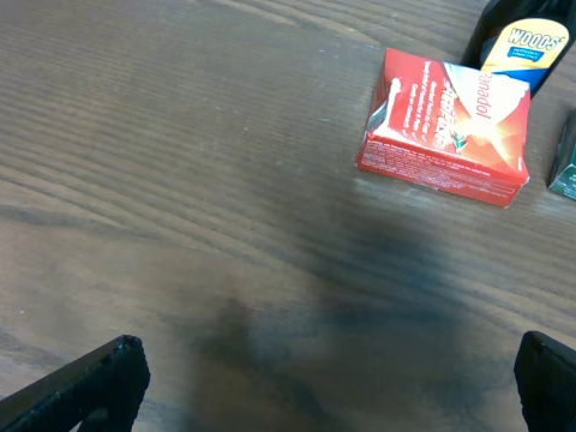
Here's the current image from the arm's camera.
The gripper's remaining advance to be level with the dark bottle is one hundred fifty-four millimetres.
The red box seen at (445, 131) lies ahead of the gripper tips, along the gripper axis, by one hundred twenty-eight millimetres.
Aiming the end effector at the red box requires, in the camera image, a move up.
In the wrist camera image, the vertical offset of the dark bottle from the gripper's pointing line is seventy-one millimetres up.
To line up with the dark bottle, the gripper must shift right.
Relative to the end effector, the red box falls on the right.
